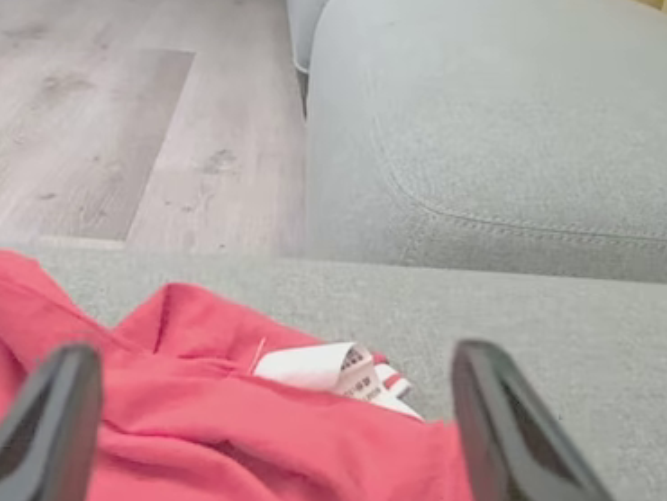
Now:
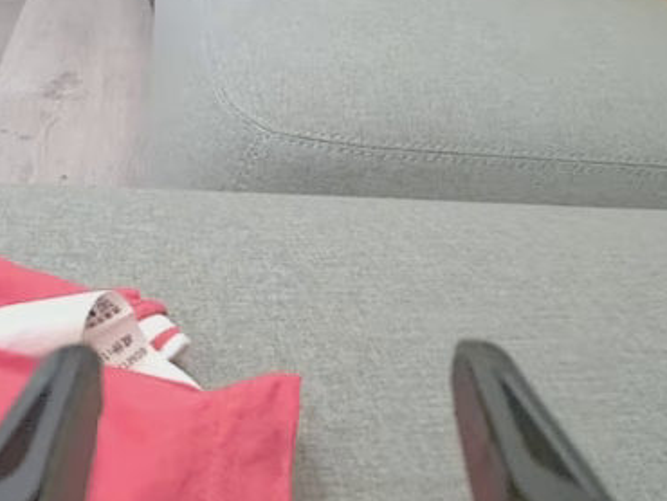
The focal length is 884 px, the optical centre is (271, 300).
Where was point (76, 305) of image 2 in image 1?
[333, 352]
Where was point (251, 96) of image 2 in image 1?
[419, 181]
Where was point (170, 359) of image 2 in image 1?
[397, 397]
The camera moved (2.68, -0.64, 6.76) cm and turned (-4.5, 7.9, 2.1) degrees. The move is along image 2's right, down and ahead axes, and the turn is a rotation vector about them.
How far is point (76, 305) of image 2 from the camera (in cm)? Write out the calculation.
Same point in image 1: (333, 352)
Lens distortion: small
Corrected for the turn = (333, 352) rotated by (4.5, -7.9, -2.1) degrees = (211, 282)
Parallax in x = 211 - 76 = 135 px
Pixels from centre = 211 - 271 = -60 px
Depth = (focal length * move right - pixels from centre * move ahead) / parallax = (884 * 2.68 - (-60) * 6.76) / 135 = (2369.12 - (-405.6)) / 135 = 2774.72 / 135 = 20.6 cm
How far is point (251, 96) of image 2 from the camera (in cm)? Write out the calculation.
Same point in image 1: (419, 181)
Lens distortion: small
Corrected for the turn = (419, 181) rotated by (4.5, -7.9, -2.1) degrees = (291, 108)
Parallax in x = 291 - 251 = 40 px
Pixels from centre = 291 - 271 = 20 px
Depth = (focal length * move right - pixels from centre * move ahead) / parallax = (884 * 2.68 - 20 * 6.76) / 40 = (2369.12 - 135.2) / 40 = 2233.92 / 40 = 55.8 cm
